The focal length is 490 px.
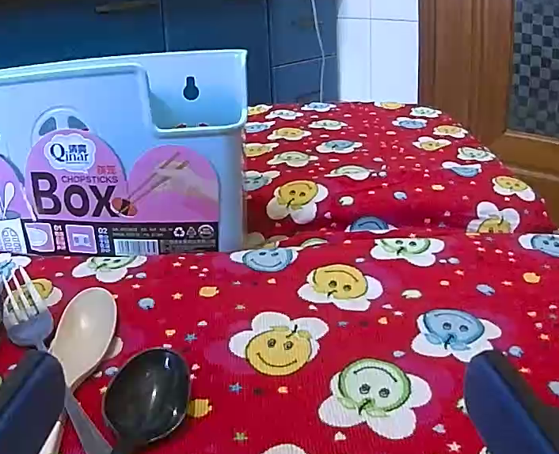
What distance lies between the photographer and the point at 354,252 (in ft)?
0.834

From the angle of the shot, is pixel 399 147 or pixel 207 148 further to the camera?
pixel 399 147

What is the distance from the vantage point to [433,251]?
0.249 m

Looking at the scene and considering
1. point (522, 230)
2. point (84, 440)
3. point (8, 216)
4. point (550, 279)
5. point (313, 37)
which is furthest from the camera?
point (313, 37)

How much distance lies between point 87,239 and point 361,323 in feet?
0.539

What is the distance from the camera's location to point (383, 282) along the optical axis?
9.09 inches

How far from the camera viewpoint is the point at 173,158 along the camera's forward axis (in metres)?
0.250

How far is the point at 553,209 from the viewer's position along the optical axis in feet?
4.423

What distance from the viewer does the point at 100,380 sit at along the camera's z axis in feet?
0.573

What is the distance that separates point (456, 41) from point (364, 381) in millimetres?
1390

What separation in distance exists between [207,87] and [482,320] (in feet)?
0.679

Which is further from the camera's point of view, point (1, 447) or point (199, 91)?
point (199, 91)

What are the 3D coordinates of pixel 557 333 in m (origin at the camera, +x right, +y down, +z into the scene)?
(0.121, 0.047, 0.183)

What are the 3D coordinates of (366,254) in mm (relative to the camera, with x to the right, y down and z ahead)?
(45, 14, 251)

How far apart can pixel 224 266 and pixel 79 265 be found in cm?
8.4

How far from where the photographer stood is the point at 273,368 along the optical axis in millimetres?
180

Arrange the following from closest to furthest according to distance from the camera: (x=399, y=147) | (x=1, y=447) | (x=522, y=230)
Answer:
(x=1, y=447)
(x=522, y=230)
(x=399, y=147)

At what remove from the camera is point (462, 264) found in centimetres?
23.7

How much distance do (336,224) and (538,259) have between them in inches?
5.30

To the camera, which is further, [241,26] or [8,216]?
[241,26]

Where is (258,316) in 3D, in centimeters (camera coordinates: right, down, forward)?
(-0.9, 3.9, 20.9)

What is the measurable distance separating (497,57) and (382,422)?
139.2cm

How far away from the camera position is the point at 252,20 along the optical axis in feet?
3.876
